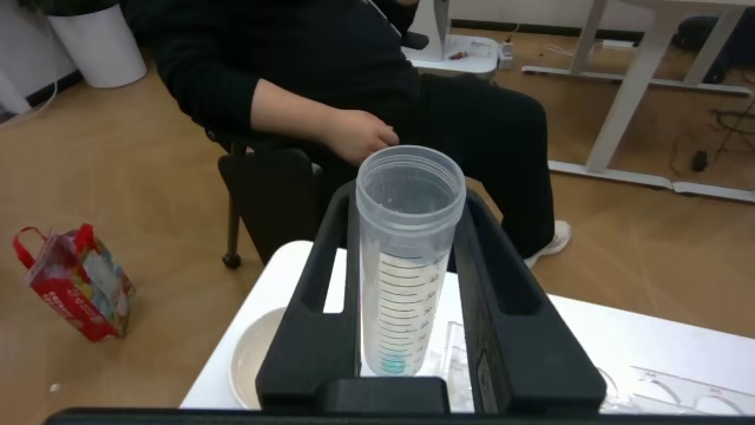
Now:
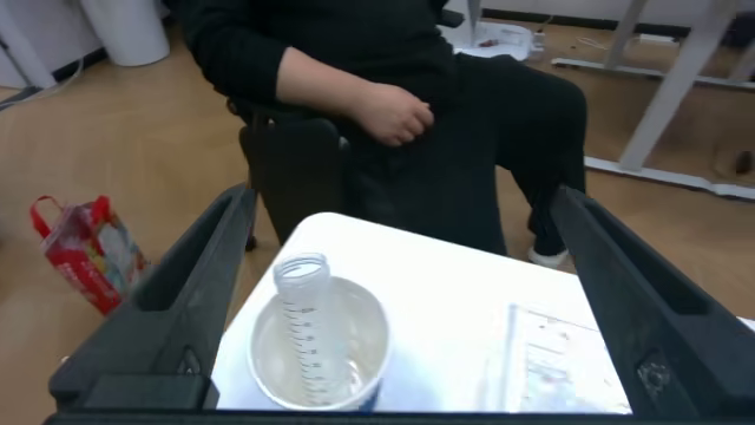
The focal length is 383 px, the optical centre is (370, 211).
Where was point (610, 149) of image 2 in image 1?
[578, 152]
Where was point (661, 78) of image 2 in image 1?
[620, 82]
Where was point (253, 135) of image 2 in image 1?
[231, 162]
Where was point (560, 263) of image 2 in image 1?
[533, 266]
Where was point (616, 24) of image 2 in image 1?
[579, 31]
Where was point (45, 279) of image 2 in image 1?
[29, 308]
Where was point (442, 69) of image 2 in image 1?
[407, 92]
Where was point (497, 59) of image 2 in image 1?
[459, 78]
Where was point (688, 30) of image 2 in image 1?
[641, 36]
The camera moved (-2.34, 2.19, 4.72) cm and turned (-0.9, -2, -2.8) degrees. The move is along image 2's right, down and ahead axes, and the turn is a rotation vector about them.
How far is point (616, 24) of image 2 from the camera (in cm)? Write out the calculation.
Same point in image 1: (579, 31)
Lens distortion: small
Corrected for the turn = (579, 31) rotated by (0.9, 2, 2.8) degrees = (607, 31)
Parallax in x = 607 − 616 = -9 px, too small to triangulate
Estimated depth ≈ 258.8 cm
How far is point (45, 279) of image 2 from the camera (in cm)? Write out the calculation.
Same point in image 1: (29, 308)
Lens distortion: small
Corrected for the turn = (29, 308) rotated by (0.9, 2, 2.8) degrees = (49, 283)
Parallax in x = 49 − 45 = 4 px, too small to triangulate
Estimated depth ≈ 122.6 cm
